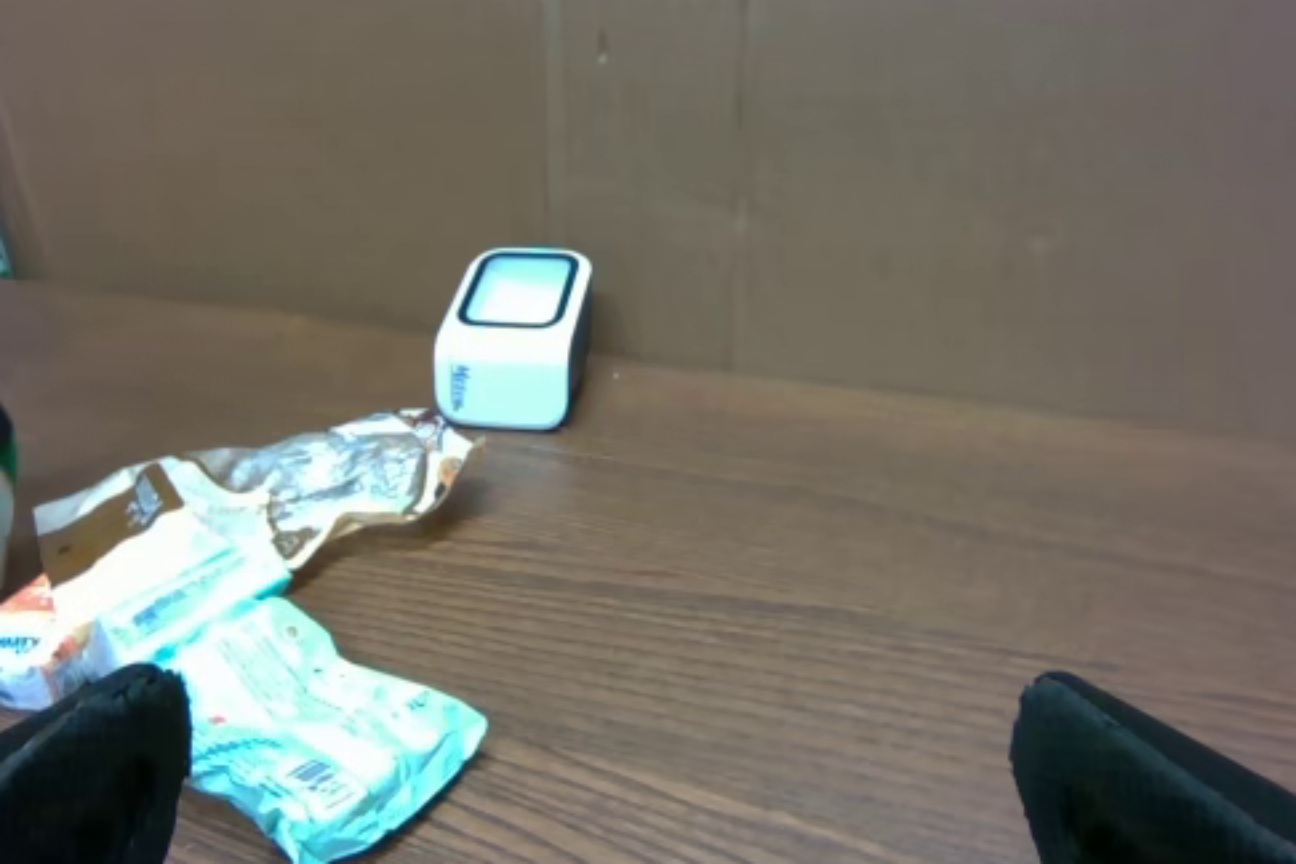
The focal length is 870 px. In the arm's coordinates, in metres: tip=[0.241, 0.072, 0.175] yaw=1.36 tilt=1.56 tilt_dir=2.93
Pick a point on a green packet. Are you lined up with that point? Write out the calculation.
Green packet: at (332, 742)
Going straight down, the gripper lands: below the image
Gap right in the image ≈ -0.097 m
Gap up in the image ≈ 0.145 m
Image right, in the arm's axes = (cos(yaw), sin(yaw)) = (cos(1.36), sin(1.36)) = (0.209, 0.978)
Image up, in the arm's axes = (-sin(yaw), cos(yaw)) = (-0.978, 0.209)
Move = gap right × image right + gap up × image up = -0.097 × (0.209, 0.978) + 0.145 × (-0.978, 0.209) = (-0.162, -0.065) m
Target = tip + move = (0.241, 0.072) + (-0.162, -0.065) = (0.079, 0.007) m
Length of the move = √((-0.162)² + (-0.065)²) = 0.175 m
Lined up (within 0.02 m)? 0.175 ≥ 0.02, so no
